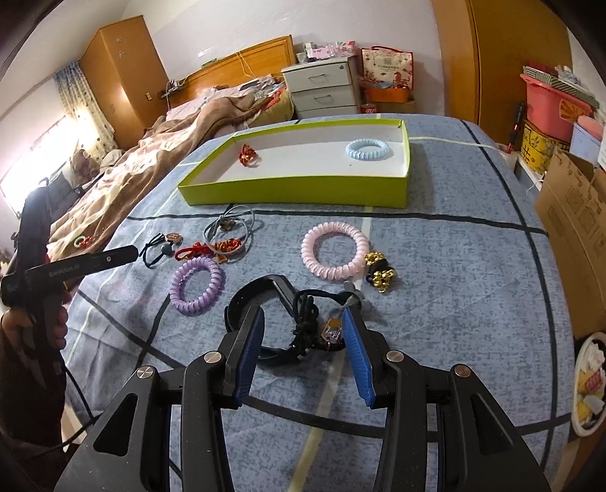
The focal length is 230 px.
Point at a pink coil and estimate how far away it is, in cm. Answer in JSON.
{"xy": [356, 265], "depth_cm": 15.7}
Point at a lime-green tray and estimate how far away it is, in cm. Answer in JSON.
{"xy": [303, 163], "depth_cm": 27.6}
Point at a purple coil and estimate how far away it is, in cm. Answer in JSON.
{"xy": [190, 308], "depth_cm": 17.0}
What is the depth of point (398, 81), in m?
1.097
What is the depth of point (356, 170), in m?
0.238
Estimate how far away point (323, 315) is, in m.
0.145
